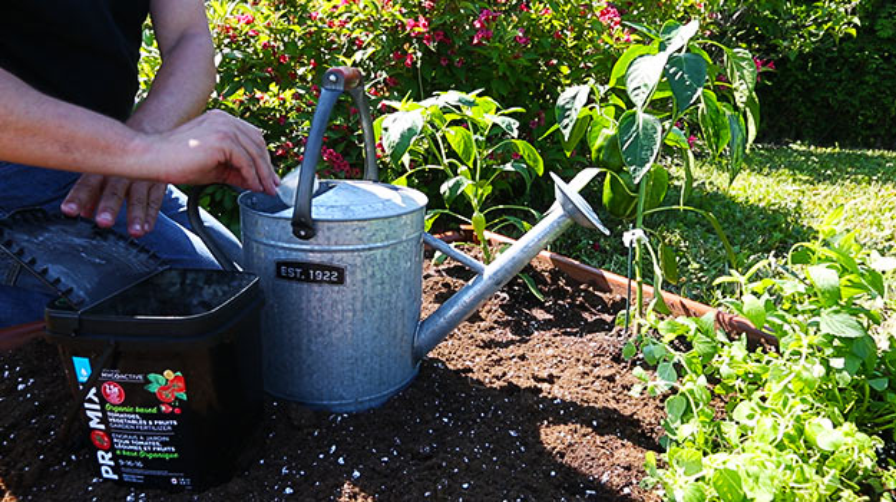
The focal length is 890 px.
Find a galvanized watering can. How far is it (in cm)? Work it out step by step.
Position in the image: (361, 274)
Endpoints: (264, 340), (594, 171)
Size in the image = sqrt((594 - 264)**2 + (340 - 171)**2) = 371 px
True size ~ 38.1 cm
Depth = focal length * true size / size in the image = 890 * 38.1 / 371 = 91.4 cm
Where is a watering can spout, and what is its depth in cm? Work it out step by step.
Position in the image: (509, 261)
Endpoints: (413, 350), (597, 172)
Size in the image = sqrt((597 - 413)**2 + (350 - 172)**2) = 256 px
True size ~ 27.5 cm
Depth = focal length * true size / size in the image = 890 * 27.5 / 256 = 95.6 cm
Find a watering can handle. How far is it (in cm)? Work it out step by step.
Position in the image: (317, 138)
Endpoints: (300, 238), (356, 68)
Size in the image = sqrt((356 - 300)**2 + (238 - 68)**2) = 179 px
True size ~ 16.8 cm
Depth = focal length * true size / size in the image = 890 * 16.8 / 179 = 83.5 cm
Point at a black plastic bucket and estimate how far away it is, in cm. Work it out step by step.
Position in the image: (167, 376)
Endpoints: (158, 485), (175, 270)
Size in the image = sqrt((175 - 158)**2 + (485 - 270)**2) = 216 px
True size ~ 19.3 cm
Depth = focal length * true size / size in the image = 890 * 19.3 / 216 = 79.5 cm
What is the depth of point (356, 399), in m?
0.949
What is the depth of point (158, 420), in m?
0.790
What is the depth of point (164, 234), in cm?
102.9
